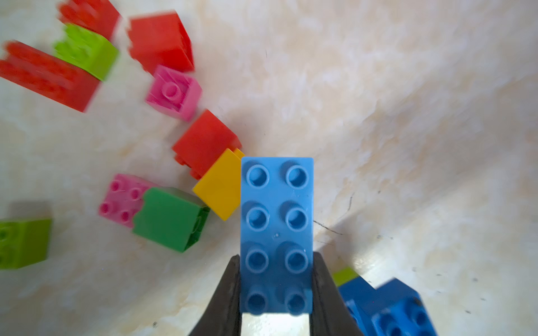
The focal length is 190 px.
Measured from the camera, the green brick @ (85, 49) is 15.8 cm away.
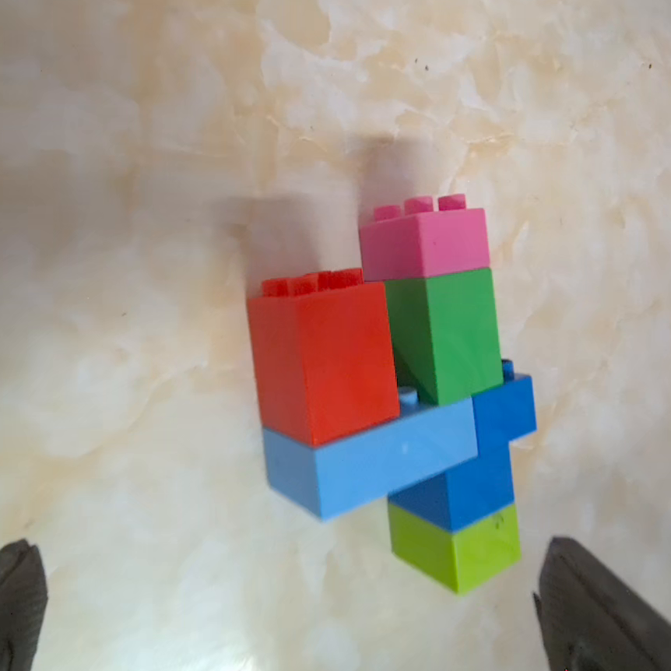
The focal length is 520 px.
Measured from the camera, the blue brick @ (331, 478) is 15.1 cm away.
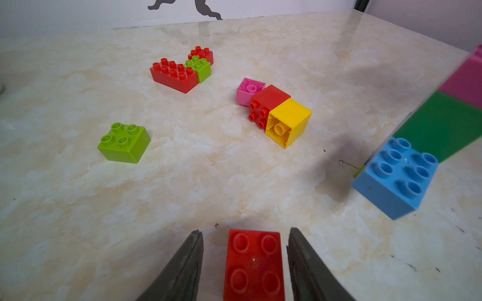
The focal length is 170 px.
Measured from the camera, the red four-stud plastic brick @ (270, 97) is 19.8 cm away.
